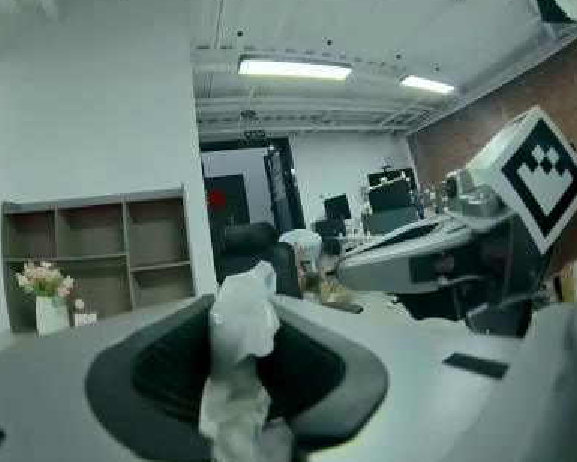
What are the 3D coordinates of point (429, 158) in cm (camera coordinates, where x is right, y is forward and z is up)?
(302.4, 445.9, 137.7)

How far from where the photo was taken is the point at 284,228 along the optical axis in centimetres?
390.6

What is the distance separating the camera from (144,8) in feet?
2.63

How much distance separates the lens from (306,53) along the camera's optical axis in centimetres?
202.6

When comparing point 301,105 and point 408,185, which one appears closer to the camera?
point 408,185

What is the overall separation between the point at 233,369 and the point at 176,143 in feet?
3.52

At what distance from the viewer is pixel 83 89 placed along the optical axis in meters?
0.70

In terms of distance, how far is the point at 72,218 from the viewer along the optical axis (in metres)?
0.72

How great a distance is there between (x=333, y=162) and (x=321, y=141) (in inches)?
17.35

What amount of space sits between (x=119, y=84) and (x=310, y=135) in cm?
351.4

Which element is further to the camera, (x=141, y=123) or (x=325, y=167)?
(x=325, y=167)

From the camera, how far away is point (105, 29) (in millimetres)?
712

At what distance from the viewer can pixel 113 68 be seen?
76.1cm

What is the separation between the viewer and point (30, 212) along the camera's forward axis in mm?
563

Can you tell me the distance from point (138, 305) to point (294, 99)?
2903mm

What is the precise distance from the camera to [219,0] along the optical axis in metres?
1.12

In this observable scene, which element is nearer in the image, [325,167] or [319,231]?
[319,231]

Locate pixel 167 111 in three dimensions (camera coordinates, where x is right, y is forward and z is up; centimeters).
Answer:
(-58.5, 89.6, 58.3)

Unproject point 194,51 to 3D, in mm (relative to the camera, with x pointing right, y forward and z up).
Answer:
(-817, 1561, 1678)

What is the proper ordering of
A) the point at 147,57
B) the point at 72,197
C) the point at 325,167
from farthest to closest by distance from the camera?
1. the point at 325,167
2. the point at 147,57
3. the point at 72,197

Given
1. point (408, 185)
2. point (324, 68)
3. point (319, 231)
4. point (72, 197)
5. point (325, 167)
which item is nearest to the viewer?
point (72, 197)

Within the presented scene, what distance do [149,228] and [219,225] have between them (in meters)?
2.65

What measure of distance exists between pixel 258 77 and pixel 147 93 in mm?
1754
